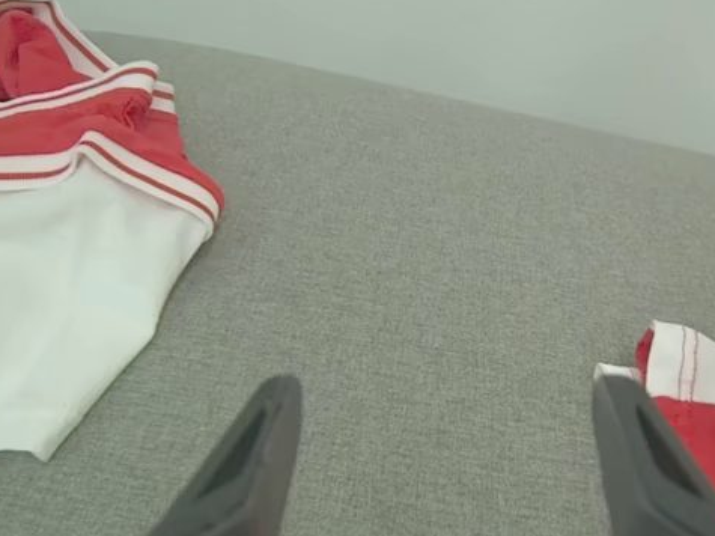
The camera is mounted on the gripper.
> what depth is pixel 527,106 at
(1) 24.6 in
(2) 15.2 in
(1)
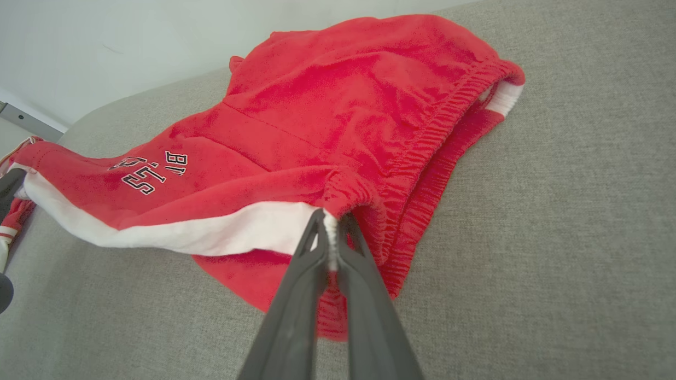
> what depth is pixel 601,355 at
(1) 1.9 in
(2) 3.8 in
(2)
